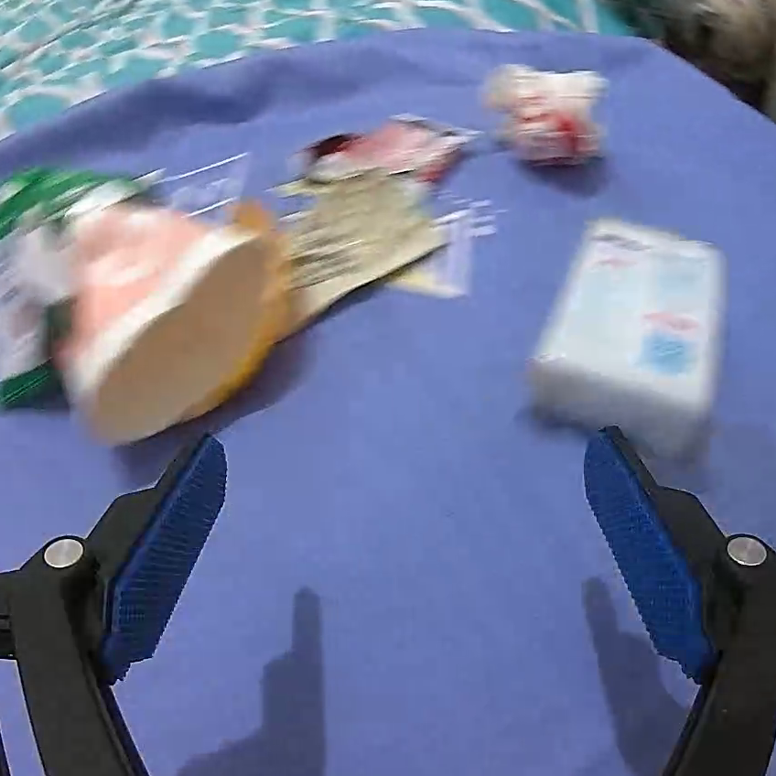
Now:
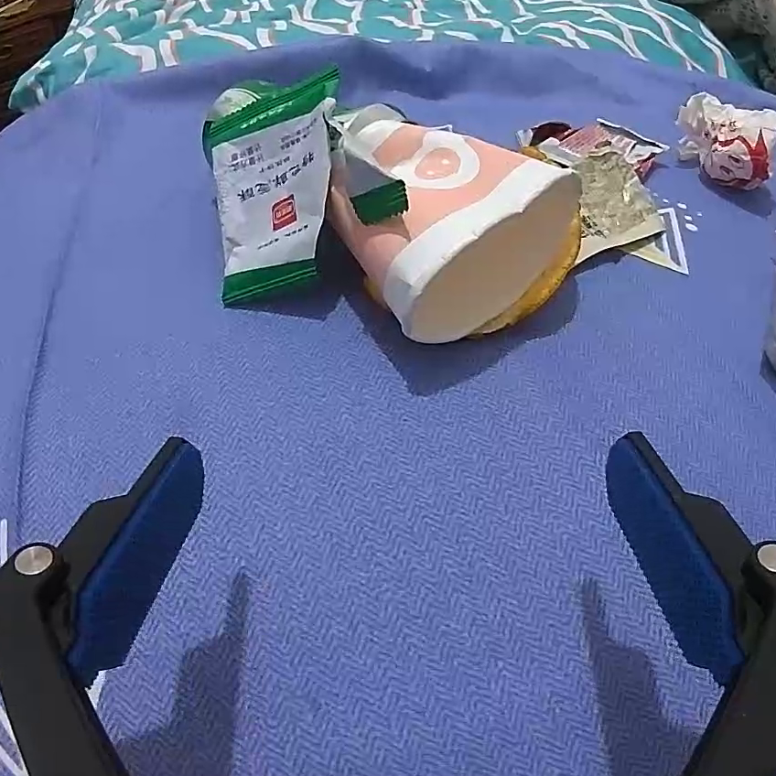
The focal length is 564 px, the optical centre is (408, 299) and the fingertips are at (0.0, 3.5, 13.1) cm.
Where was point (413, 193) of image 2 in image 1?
[99, 294]
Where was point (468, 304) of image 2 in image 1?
[157, 400]
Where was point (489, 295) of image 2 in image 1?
[180, 386]
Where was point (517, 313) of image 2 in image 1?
[220, 395]
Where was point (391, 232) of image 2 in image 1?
[68, 346]
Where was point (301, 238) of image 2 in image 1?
[35, 345]
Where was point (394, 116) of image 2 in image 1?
[112, 195]
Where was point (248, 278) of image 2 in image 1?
[10, 385]
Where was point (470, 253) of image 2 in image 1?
[132, 359]
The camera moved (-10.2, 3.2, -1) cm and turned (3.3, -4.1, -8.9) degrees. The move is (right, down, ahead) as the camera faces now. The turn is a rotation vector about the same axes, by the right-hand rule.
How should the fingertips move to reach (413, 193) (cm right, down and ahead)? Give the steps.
Match in image 1: (99, 294)
Lens distortion: too large to triangulate
Estimated depth ≈ 19.7 cm
Right of the camera = (x - centre x) × depth / focal length = (413 - 408) × 19.7 / 564 = 0.2 cm
Down from the camera = (y - centre y) × depth / focal length = (193 - 299) × 19.7 / 564 = -3.7 cm
Offset = (right, down, depth) - fingertips = (0.2, -3.7, 19.7) - (0.0, 3.5, 13.1) = (0.2, -7.2, 6.6) cm
Would the fingertips close on that exact spot? no
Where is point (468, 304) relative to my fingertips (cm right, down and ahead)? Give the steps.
Match in image 1: (157, 400)
Lens distortion: too large to triangulate
Estimated depth ≈ 19.2 cm
Right of the camera = (x - centre x) × depth / focal length = (468 - 408) × 19.2 / 564 = 2.0 cm
Down from the camera = (y - centre y) × depth / focal length = (304 - 299) × 19.2 / 564 = 0.2 cm
Offset = (right, down, depth) - fingertips = (2.0, 0.2, 19.2) - (0.0, 3.5, 13.1) = (2.0, -3.3, 6.1) cm
Would the fingertips close on that exact spot? no
